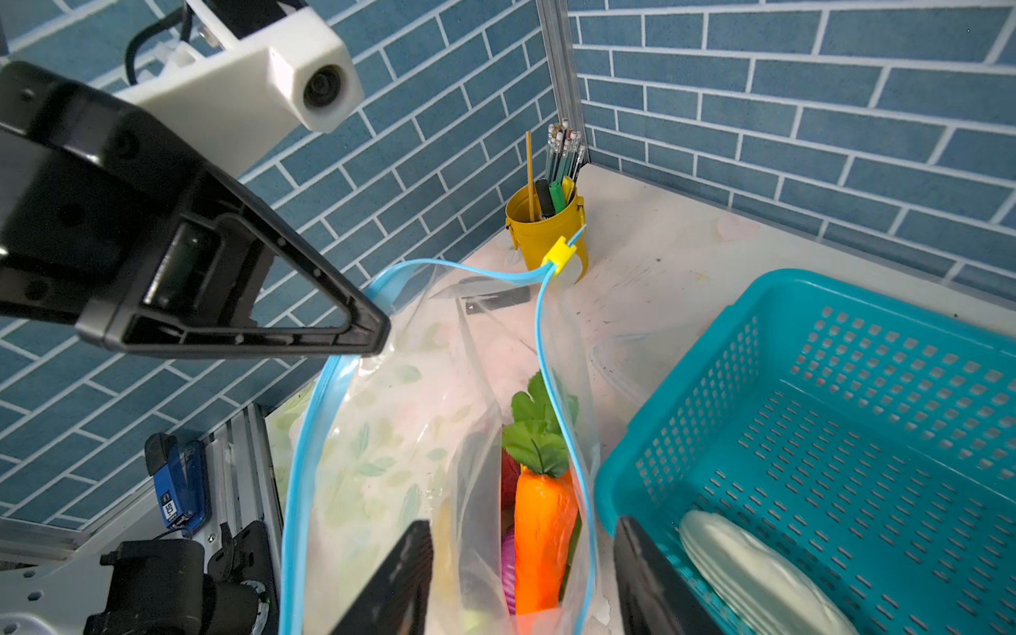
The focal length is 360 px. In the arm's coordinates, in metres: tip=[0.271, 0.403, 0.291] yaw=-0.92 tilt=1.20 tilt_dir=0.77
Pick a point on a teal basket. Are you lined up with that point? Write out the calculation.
Teal basket: at (827, 424)
Going straight down, the gripper lands at: (611, 623)
Gap right in the picture ≈ 0.221 m
Gap up in the picture ≈ 0.130 m
Picture right, in the arm's axes = (cos(yaw), sin(yaw)) = (cos(-0.92), sin(-0.92)) = (0.606, -0.796)
Picture up, in the arm's axes = (-sin(yaw), cos(yaw)) = (0.796, 0.606)
Move = gap right · picture right + gap up · picture up = 0.221 · (0.606, -0.796) + 0.130 · (0.796, 0.606) = (0.237, -0.097) m
Target = tip + move = (0.271, 0.403) + (0.237, -0.097) = (0.508, 0.306) m
Length of the move = √(0.237² + (-0.097)²) = 0.256 m
Lined up (within 0.02 m)? 0.256 ≥ 0.02, so no
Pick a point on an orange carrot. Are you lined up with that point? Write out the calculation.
Orange carrot: at (545, 536)
Going straight down, the gripper lands at: (611, 623)
Gap right in the picture ≈ -0.025 m
Gap up in the picture ≈ 0.037 m
Picture right, in the arm's axes = (cos(yaw), sin(yaw)) = (cos(-0.92), sin(-0.92)) = (0.606, -0.796)
Picture up, in the arm's axes = (-sin(yaw), cos(yaw)) = (0.796, 0.606)
Move = gap right · picture right + gap up · picture up = -0.025 · (0.606, -0.796) + 0.037 · (0.796, 0.606) = (0.014, 0.042) m
Target = tip + move = (0.271, 0.403) + (0.014, 0.042) = (0.285, 0.445) m
Length of the move = √(0.014² + 0.042²) = 0.044 m
Lined up (within 0.02 m)? 0.044 ≥ 0.02, so no
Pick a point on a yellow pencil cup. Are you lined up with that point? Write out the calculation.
Yellow pencil cup: at (534, 236)
Going straight down, the gripper lands at: (611, 623)
Gap right in the picture ≈ -0.021 m
Gap up in the picture ≈ 0.368 m
Picture right, in the arm's axes = (cos(yaw), sin(yaw)) = (cos(-0.92), sin(-0.92)) = (0.606, -0.796)
Picture up, in the arm's axes = (-sin(yaw), cos(yaw)) = (0.796, 0.606)
Move = gap right · picture right + gap up · picture up = -0.021 · (0.606, -0.796) + 0.368 · (0.796, 0.606) = (0.280, 0.240) m
Target = tip + move = (0.271, 0.403) + (0.280, 0.240) = (0.551, 0.643) m
Length of the move = √(0.280² + 0.240²) = 0.369 m
Lined up (within 0.02 m)? 0.369 ≥ 0.02, so no
